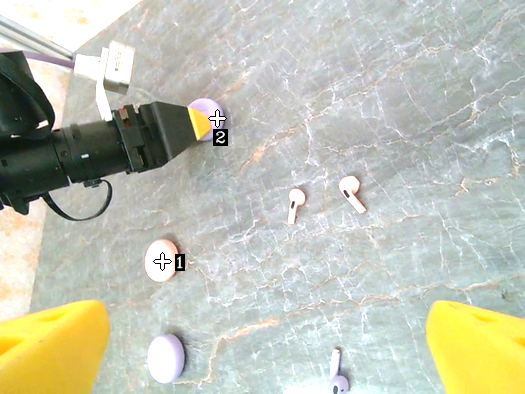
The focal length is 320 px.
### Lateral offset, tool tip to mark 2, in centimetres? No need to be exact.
Left 6 cm.

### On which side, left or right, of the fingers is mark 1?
Left.

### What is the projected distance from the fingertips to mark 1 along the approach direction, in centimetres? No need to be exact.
About 23 cm.

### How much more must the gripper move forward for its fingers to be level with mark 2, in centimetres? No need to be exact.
About 30 cm.

